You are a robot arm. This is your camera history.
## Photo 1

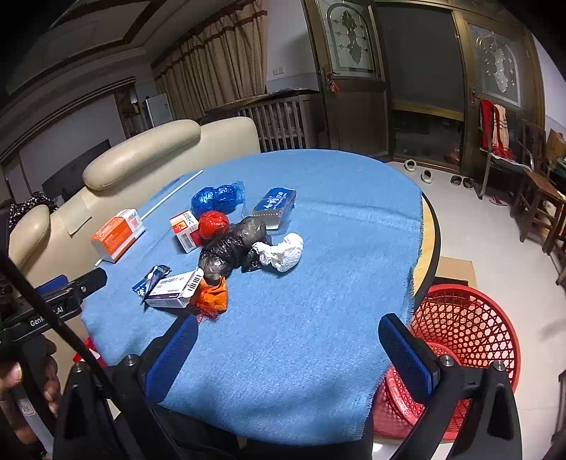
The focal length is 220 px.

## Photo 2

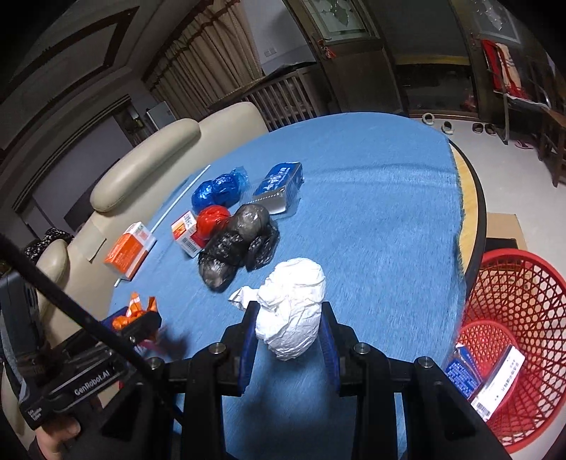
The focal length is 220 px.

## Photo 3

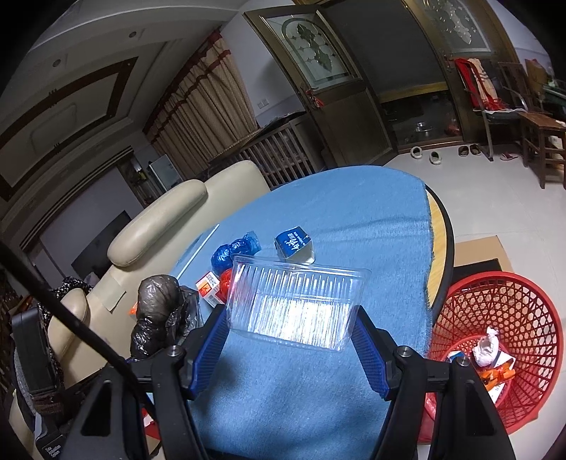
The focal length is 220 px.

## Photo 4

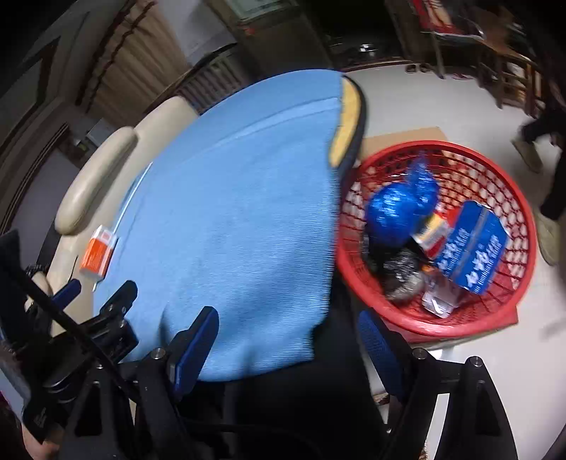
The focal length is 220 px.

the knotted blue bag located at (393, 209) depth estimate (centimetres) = 21.3
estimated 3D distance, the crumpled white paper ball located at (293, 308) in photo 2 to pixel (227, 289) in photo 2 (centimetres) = 17.2
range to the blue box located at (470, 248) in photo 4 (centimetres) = 17.1
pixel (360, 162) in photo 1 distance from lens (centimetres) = 59.9
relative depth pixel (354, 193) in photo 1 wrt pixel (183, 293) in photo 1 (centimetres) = 22.1
